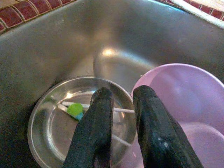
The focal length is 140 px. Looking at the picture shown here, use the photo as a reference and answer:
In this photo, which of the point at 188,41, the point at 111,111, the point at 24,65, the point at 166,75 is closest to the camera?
the point at 111,111

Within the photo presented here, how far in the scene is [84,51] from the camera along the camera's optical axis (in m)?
0.27

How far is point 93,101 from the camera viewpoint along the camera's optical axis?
79mm

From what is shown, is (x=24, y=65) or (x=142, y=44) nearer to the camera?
(x=24, y=65)

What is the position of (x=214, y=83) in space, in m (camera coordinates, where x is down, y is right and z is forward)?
(0.002, 0.134, 0.181)

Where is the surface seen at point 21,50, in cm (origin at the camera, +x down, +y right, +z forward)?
(-3.6, -10.1, 15.7)

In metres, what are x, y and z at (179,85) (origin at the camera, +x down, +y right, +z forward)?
(0.006, 0.106, 0.218)

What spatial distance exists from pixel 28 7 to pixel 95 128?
160 millimetres

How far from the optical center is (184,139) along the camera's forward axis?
58 millimetres

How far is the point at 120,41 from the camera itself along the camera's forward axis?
0.977 feet

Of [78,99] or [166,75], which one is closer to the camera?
[166,75]

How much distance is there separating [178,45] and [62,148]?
0.27m

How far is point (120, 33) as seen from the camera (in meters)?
0.29

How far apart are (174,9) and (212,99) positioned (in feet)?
0.51

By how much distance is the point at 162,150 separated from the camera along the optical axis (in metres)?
0.06

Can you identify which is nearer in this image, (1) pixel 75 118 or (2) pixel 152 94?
(2) pixel 152 94

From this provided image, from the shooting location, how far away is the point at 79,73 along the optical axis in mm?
281

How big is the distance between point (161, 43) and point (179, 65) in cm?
9.2

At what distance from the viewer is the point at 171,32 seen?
255 mm

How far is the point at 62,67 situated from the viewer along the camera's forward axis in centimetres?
24.1

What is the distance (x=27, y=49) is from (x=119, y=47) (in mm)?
187

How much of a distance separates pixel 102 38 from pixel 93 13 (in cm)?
5.5

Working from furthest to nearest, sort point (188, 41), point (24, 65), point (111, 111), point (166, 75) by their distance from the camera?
point (188, 41) → point (166, 75) → point (24, 65) → point (111, 111)
